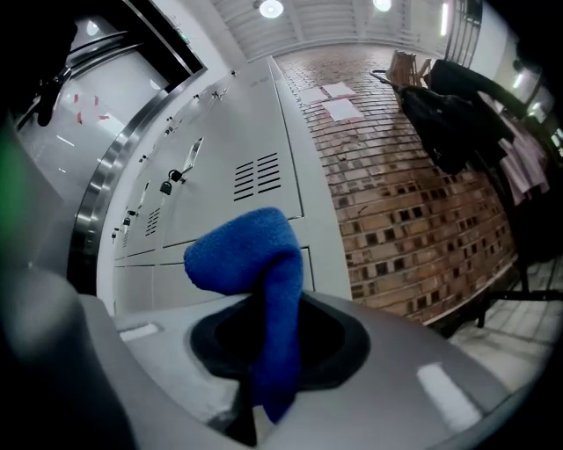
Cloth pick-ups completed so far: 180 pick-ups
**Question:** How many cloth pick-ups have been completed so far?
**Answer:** A total of 180 pick-ups have been completed so far.

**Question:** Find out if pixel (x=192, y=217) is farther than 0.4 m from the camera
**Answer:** No

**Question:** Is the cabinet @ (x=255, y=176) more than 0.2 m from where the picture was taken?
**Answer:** No

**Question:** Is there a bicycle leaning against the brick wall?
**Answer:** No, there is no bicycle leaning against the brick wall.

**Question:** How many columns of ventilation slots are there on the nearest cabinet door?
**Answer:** There are two columns of ventilation slots.

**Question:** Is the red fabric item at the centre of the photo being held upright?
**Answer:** The fabric item is blue.

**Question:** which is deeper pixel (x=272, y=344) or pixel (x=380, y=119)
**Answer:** Pixel (x=380, y=119)

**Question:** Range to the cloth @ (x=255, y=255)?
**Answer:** ~0.087 m

